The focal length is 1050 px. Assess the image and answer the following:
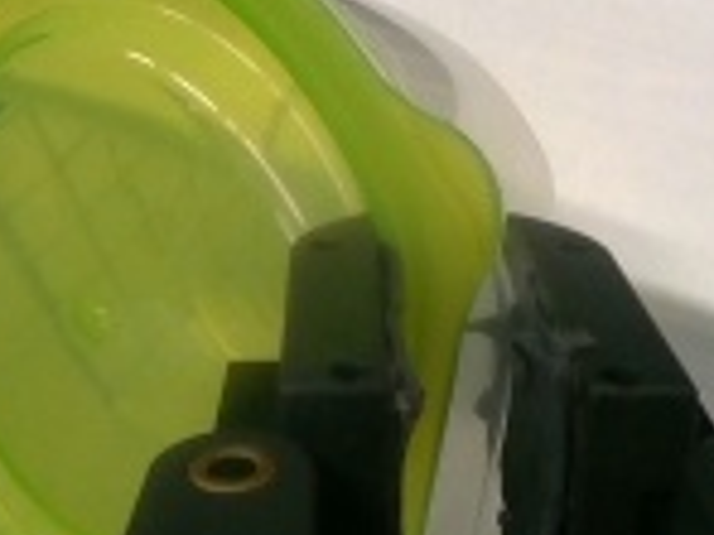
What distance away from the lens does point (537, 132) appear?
8.50 inches

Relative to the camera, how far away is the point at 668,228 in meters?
0.19

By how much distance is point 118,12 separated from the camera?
132mm

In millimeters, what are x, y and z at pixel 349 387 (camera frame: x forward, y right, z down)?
(74, -1, 8)

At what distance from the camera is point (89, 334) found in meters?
0.14

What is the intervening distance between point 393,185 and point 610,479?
0.04 m

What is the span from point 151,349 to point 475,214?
0.05m

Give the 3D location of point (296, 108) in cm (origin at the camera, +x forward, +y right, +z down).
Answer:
(11.8, -0.7, -1.8)

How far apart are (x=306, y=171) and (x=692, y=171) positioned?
0.350 feet

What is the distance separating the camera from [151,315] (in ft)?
0.43

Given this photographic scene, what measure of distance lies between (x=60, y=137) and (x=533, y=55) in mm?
130

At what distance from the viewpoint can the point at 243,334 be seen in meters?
0.12

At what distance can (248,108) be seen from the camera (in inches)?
4.73

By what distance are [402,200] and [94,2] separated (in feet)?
0.17

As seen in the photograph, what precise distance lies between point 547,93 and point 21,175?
12.2 cm

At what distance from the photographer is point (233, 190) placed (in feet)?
0.40

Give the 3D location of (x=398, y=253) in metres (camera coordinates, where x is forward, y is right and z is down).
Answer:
(0.104, 0.004, -0.001)

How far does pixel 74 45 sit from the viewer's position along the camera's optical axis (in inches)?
5.32
